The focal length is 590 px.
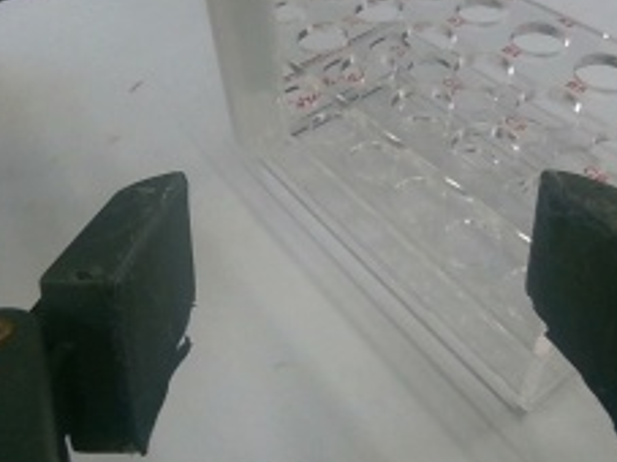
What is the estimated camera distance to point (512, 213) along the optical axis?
136mm

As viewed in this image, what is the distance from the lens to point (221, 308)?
0.21m

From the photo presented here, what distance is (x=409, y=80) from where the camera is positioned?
0.17 m

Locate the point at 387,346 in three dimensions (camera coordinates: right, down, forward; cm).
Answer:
(2.6, 3.8, 19.6)

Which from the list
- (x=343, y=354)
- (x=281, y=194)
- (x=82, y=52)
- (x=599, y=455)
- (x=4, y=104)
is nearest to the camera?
(x=599, y=455)

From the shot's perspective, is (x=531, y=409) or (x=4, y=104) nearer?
(x=531, y=409)

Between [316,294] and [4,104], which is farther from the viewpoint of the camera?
[4,104]

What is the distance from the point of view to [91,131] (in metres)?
0.29

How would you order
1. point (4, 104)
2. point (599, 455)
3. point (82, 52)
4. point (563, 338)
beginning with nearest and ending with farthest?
point (563, 338)
point (599, 455)
point (4, 104)
point (82, 52)

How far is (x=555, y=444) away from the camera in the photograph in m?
0.17

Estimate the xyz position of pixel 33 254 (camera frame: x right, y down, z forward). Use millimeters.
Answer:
(-111, 9, 241)

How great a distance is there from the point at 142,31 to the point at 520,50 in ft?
0.79

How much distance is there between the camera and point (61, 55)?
0.34 meters

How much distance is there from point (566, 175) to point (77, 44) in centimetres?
32.0

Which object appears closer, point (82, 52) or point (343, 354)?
point (343, 354)

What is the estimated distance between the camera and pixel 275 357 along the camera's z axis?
0.650 ft

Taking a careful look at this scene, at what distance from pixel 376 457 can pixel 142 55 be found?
0.825ft

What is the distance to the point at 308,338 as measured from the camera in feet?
0.66

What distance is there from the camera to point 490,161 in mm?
148

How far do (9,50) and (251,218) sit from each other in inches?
8.39

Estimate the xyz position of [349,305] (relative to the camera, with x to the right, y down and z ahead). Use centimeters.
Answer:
(1.4, 2.6, 20.8)

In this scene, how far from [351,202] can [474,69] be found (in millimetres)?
72

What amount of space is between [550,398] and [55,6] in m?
0.36
